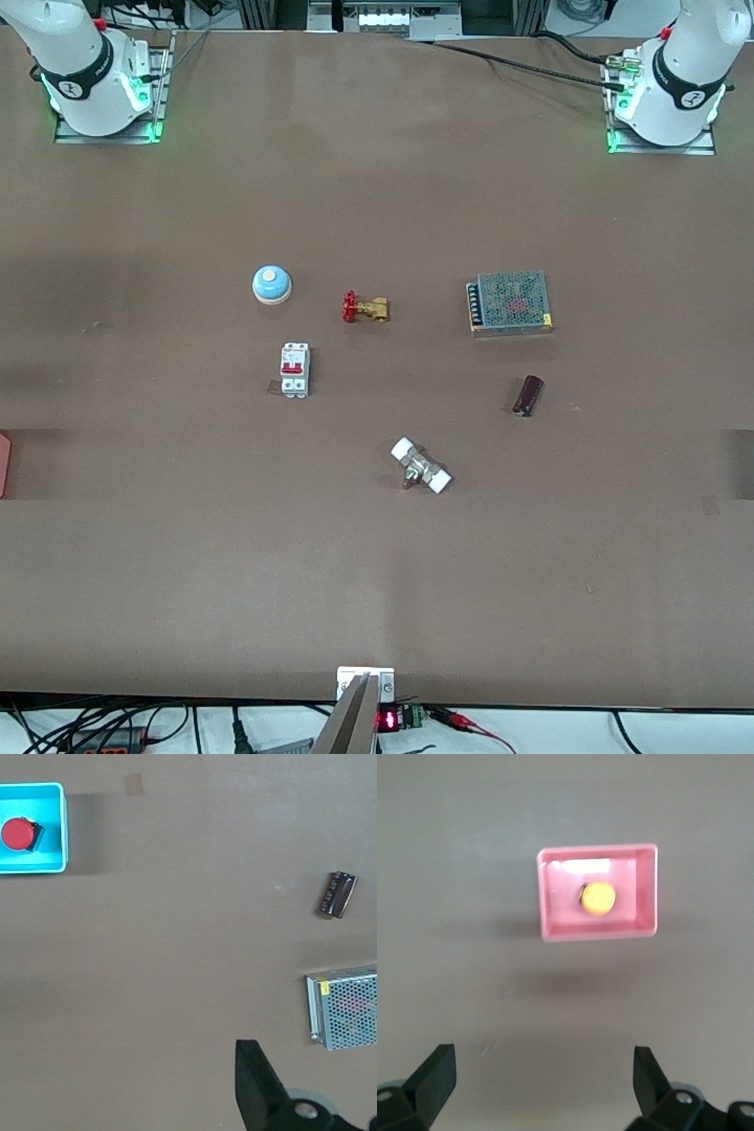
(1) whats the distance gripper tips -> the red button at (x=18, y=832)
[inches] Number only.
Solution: 15.6
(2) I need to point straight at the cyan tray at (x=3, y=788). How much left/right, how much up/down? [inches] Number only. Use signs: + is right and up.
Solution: -6.1, 6.0
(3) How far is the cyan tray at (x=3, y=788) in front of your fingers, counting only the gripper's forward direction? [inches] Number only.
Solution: 14.9
